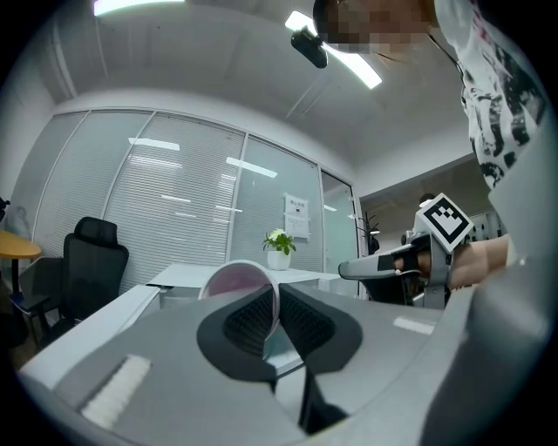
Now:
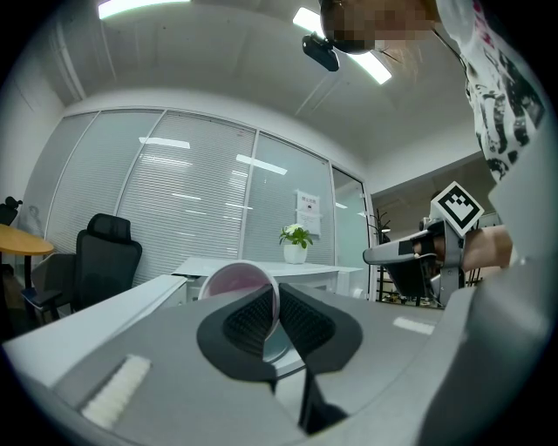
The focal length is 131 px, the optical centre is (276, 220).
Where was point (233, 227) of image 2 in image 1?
[221, 231]
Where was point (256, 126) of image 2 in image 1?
[246, 129]
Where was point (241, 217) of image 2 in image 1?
[230, 219]
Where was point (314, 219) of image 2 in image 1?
[302, 223]
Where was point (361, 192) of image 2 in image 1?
[350, 195]
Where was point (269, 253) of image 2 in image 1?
[258, 257]
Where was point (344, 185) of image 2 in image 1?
[333, 189]
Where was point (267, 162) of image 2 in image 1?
[256, 165]
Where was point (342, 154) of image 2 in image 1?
[331, 158]
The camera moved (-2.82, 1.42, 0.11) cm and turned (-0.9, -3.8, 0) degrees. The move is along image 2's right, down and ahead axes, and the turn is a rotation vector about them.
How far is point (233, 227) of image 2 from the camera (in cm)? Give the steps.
Match in image 1: (221, 231)
Lens distortion: small
Without the rotation = (221, 231) rotated by (0.9, 3.8, 0) degrees = (231, 229)
Disparity in x = 231 - 233 = -2 px, too small to triangulate
Estimated depth ≈ 104.0 cm
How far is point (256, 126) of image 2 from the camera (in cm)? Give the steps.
Match in image 1: (246, 129)
Lens distortion: too large to triangulate
Estimated depth ≈ 133.2 cm
